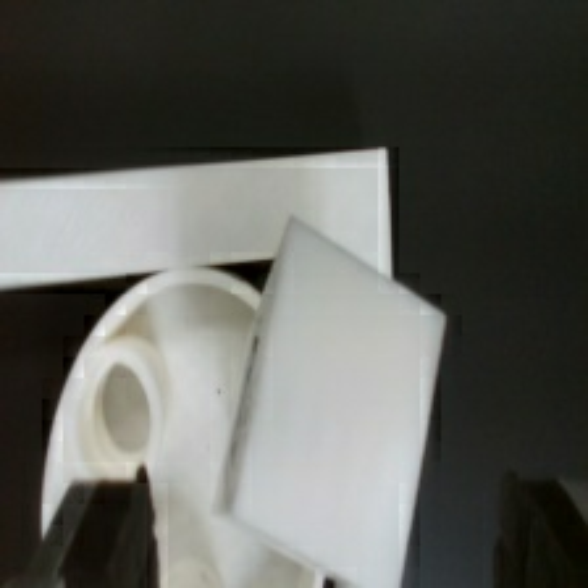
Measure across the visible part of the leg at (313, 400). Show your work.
True span ~ 3.6 cm
Endpoints: (248, 386), (427, 426)
Span in pixels = sqrt((427 - 248)**2 + (426 - 386)**2) = 183 px
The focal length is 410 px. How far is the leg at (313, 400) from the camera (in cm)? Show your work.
Distance = focal length * true span / span in pixels = 410 * 3.6 / 183 = 8.1 cm
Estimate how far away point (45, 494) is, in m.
0.144
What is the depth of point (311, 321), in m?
0.080
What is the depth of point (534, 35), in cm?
18.6
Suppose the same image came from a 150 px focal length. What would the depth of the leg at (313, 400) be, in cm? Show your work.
Distance = focal length * true span / span in pixels = 150 * 3.6 / 183 = 3.0 cm
